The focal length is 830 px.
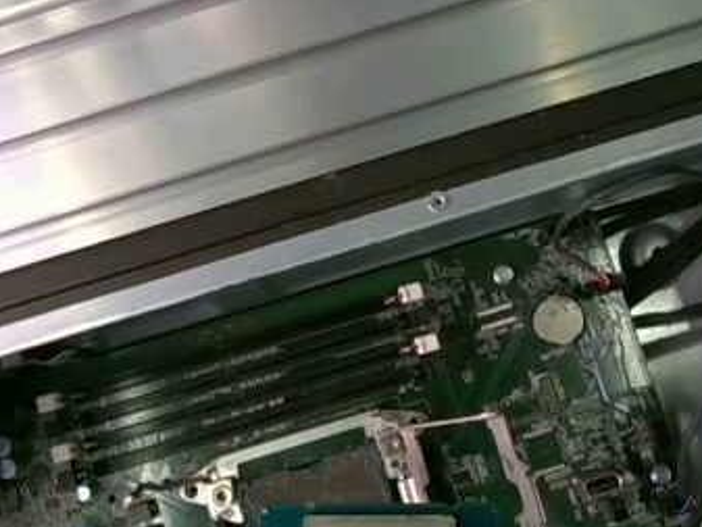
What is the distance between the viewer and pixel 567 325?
1.081 feet

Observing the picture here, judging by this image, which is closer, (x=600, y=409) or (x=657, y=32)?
(x=600, y=409)

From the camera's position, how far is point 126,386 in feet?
1.08

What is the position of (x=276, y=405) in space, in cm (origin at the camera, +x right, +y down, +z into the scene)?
(-3.0, 5.7, 33.0)

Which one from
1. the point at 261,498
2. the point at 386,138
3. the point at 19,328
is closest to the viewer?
the point at 19,328

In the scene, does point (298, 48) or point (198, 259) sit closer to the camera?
point (198, 259)

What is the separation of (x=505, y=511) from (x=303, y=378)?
0.10m

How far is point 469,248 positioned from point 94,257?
0.609ft

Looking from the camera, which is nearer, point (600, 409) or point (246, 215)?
point (246, 215)

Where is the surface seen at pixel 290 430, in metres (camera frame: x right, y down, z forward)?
(-0.024, 0.067, 0.329)

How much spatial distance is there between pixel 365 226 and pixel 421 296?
13.6cm

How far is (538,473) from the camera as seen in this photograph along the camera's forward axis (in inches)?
12.92

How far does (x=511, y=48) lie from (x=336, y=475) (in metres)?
0.20

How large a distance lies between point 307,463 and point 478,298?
0.10m

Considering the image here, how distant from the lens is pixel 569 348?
1.096 ft

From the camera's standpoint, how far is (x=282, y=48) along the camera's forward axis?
37.3cm

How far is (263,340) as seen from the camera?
0.33 m

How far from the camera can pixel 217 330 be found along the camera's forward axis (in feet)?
1.10

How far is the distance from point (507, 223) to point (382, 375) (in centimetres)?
8.0

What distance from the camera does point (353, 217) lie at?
0.19 meters

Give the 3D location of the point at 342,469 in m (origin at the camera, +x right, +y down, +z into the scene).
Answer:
(-0.003, 0.082, 0.325)

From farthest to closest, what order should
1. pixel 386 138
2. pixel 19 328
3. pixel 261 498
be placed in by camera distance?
1. pixel 386 138
2. pixel 261 498
3. pixel 19 328

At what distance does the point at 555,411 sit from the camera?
0.33 metres
